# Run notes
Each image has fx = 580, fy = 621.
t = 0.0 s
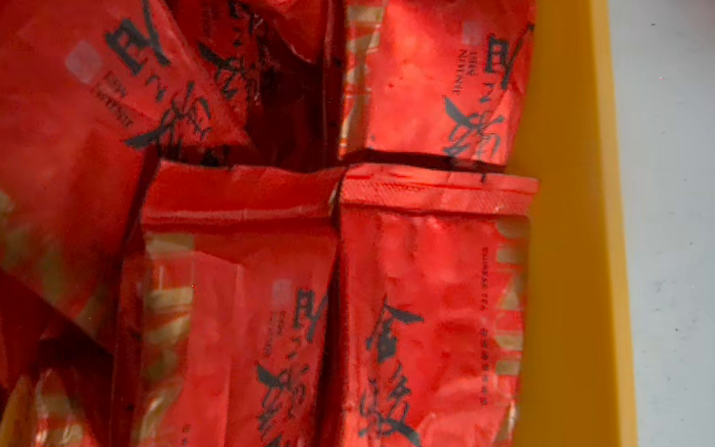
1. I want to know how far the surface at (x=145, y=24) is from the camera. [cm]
roughly 9.5 centimeters
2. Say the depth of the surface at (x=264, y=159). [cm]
roughly 13.8 centimeters
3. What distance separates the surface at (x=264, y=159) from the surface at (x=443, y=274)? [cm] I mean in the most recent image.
roughly 5.4 centimeters
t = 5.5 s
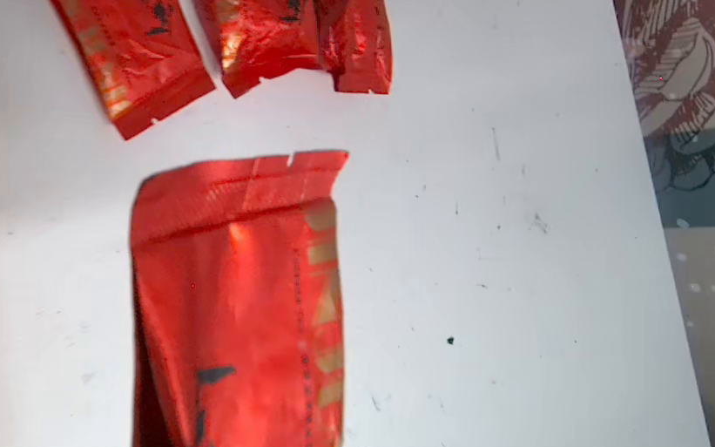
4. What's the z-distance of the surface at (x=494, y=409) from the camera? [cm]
roughly 42.0 centimeters
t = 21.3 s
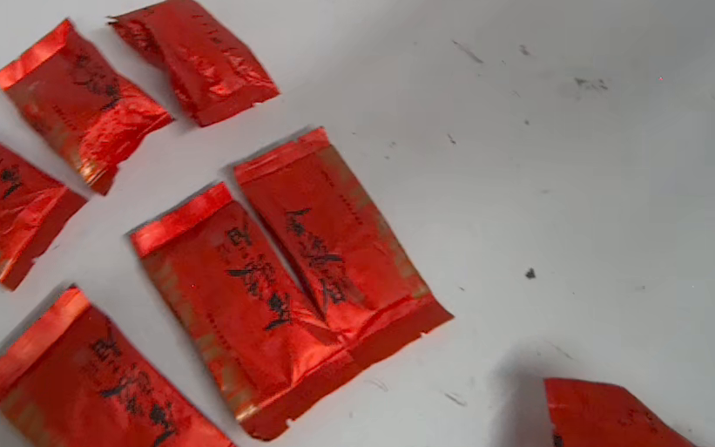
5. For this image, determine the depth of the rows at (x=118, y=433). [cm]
roughly 22.5 centimeters
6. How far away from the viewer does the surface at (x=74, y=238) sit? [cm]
roughly 26.8 centimeters
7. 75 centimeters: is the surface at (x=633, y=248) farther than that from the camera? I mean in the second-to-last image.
nope
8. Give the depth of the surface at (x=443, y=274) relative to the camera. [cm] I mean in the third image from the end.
roughly 16.1 centimeters
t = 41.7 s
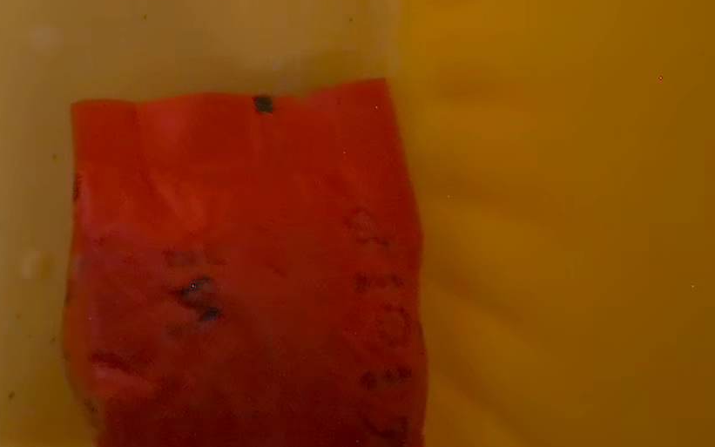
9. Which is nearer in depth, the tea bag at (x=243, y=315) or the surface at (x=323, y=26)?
the tea bag at (x=243, y=315)
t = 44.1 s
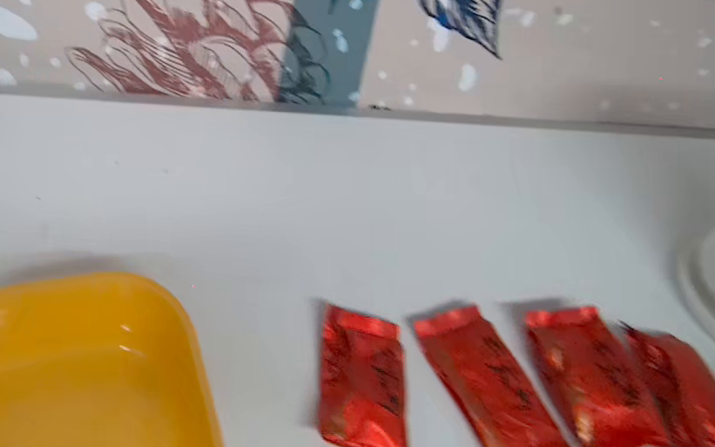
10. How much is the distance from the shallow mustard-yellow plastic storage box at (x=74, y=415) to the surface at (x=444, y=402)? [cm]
roughly 24.6 centimeters
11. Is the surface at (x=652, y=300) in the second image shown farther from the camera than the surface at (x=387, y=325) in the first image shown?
yep
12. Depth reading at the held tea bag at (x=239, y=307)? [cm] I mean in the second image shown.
roughly 10.1 centimeters
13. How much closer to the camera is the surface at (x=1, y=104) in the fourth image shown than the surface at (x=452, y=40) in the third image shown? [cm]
28.5 centimeters
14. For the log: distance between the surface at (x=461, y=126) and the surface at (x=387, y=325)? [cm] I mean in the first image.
roughly 5.0 centimeters
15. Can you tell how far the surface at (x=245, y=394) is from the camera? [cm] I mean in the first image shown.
roughly 12.3 centimeters
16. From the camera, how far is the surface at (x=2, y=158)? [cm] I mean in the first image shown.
roughly 8.2 centimeters
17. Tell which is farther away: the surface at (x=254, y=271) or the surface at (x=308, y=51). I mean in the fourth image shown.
the surface at (x=308, y=51)
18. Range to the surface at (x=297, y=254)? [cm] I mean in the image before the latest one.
roughly 8.5 centimeters
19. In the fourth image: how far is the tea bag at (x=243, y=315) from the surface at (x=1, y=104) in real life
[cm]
roughly 5.7 centimeters
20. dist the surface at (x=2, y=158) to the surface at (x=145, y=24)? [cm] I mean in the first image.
roughly 3.3 centimeters
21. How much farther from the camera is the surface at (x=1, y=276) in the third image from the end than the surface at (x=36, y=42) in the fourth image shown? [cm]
15.2 centimeters
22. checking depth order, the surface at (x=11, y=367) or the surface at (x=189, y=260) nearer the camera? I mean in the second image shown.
the surface at (x=189, y=260)
